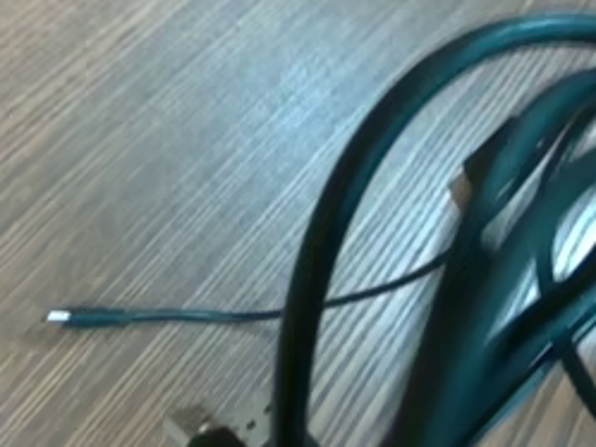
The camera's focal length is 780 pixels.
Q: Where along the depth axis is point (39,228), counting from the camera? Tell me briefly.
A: Somewhere near 27.9 cm.
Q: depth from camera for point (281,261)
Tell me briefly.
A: Somewhere near 31.9 cm.
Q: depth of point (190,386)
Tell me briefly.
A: About 28.9 cm from the camera.
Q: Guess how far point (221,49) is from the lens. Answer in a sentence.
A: The depth is 33.1 cm.
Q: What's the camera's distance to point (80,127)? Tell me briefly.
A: Maybe 29.5 cm.
